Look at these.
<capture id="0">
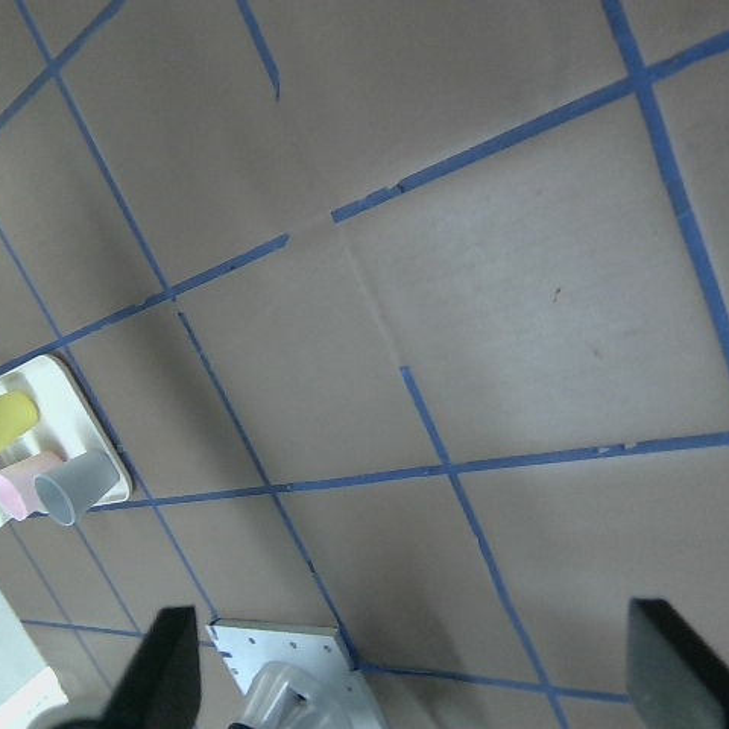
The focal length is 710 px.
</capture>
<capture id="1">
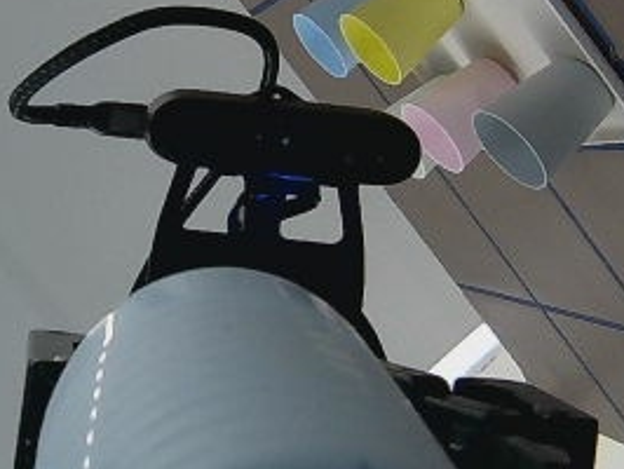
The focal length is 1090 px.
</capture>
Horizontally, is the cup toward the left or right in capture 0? Left
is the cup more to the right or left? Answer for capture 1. Right
